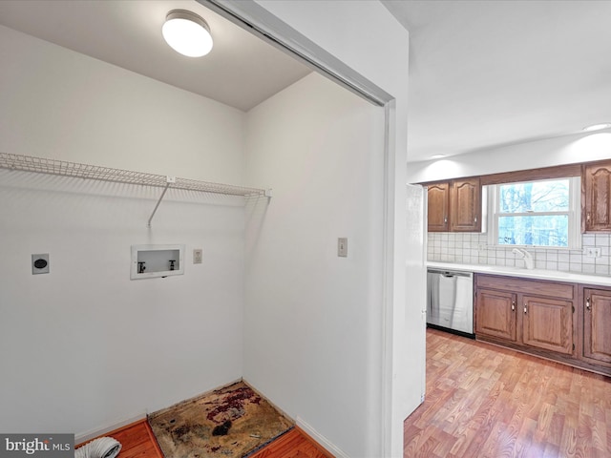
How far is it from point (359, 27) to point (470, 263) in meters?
3.79

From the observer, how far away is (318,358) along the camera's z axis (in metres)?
1.70

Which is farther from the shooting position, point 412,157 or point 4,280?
point 412,157

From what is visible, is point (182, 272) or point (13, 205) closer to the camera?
point (13, 205)

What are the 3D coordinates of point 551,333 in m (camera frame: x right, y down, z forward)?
(2.57, 1.09, 2.82)

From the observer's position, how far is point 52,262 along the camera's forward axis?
156 centimetres

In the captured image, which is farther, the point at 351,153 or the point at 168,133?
the point at 168,133

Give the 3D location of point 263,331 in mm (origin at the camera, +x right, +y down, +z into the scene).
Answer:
(-340, 821, 2158)

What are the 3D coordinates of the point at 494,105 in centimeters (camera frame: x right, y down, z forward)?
(160, -105, 229)

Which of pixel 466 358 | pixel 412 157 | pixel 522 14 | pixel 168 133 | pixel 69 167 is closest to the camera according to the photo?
pixel 522 14

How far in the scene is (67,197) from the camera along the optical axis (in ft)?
5.30

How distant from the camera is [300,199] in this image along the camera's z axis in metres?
1.86

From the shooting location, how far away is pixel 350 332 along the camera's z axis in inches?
59.9

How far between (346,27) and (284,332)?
181cm

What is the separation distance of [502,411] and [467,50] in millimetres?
2508

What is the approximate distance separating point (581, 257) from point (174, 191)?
4.26 m

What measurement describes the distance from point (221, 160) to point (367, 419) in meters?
2.06

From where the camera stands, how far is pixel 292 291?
1890mm

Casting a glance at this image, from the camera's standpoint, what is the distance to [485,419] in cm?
193

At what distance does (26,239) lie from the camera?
4.90 feet

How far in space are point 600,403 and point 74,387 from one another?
3.75 metres

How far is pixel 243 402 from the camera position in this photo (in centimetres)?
204

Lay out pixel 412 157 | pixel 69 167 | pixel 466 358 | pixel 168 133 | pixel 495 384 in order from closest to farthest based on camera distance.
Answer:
pixel 69 167 → pixel 168 133 → pixel 495 384 → pixel 466 358 → pixel 412 157
